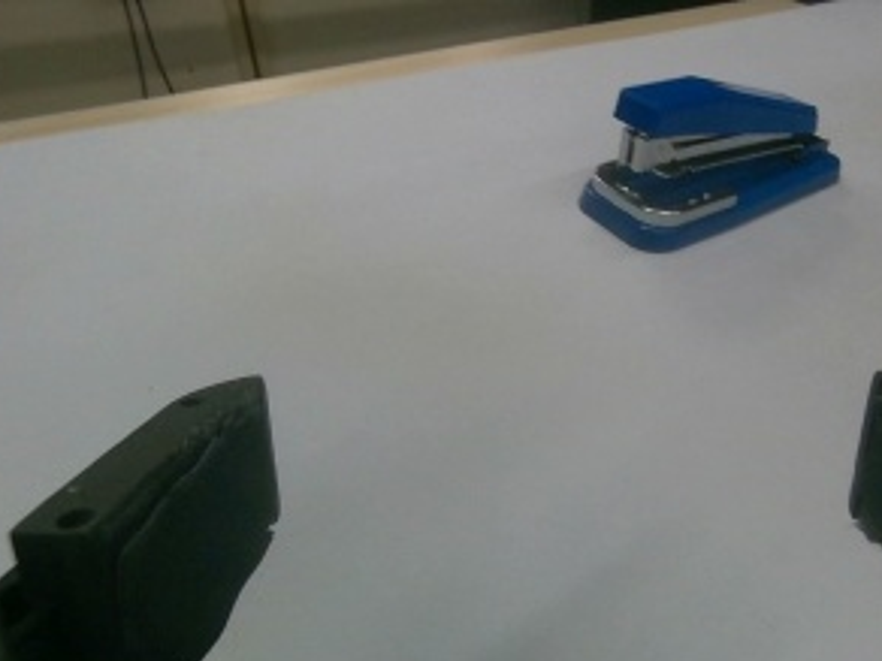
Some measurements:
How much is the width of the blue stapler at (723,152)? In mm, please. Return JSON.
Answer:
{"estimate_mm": 67}
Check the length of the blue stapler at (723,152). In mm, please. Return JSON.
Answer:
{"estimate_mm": 113}
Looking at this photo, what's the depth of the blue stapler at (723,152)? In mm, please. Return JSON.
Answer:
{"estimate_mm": 293}
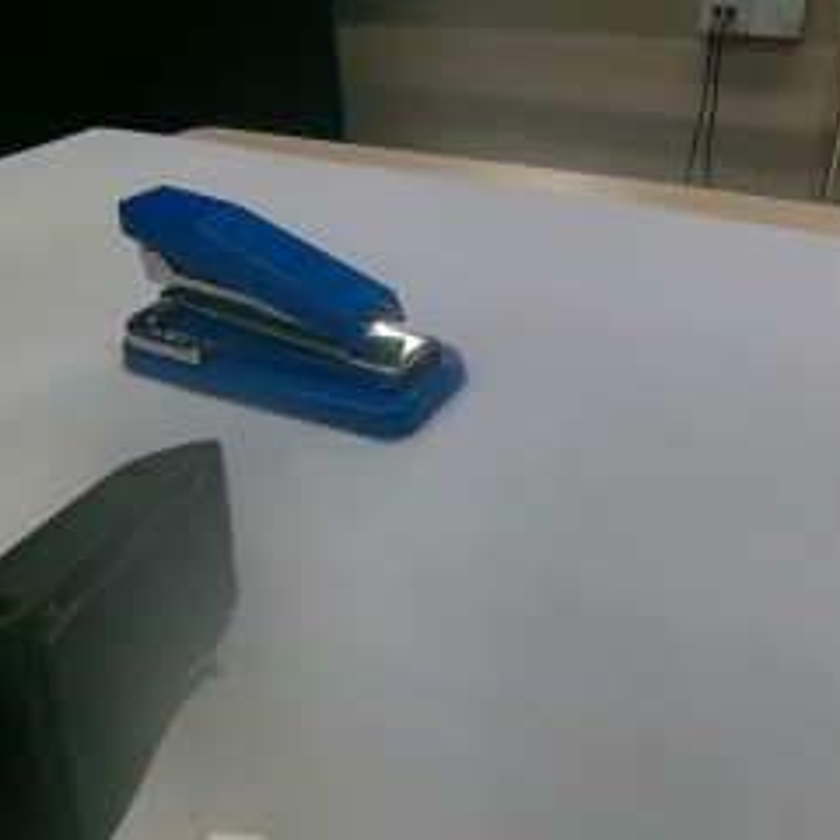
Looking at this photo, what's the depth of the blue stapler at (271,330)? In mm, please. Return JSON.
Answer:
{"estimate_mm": 272}
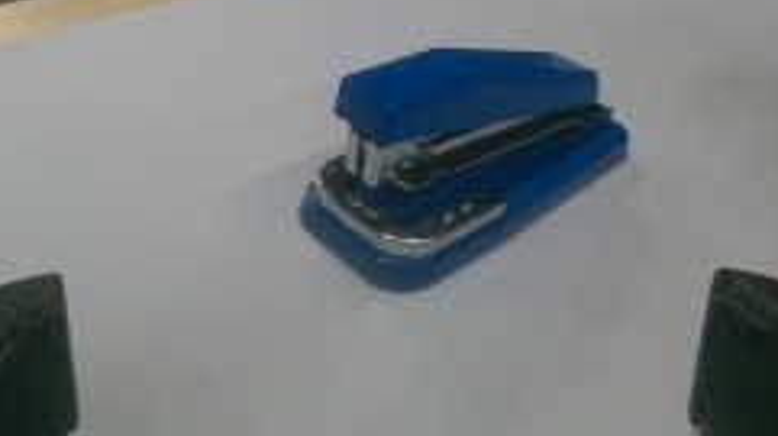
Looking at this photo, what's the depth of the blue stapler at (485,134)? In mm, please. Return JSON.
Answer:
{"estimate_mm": 240}
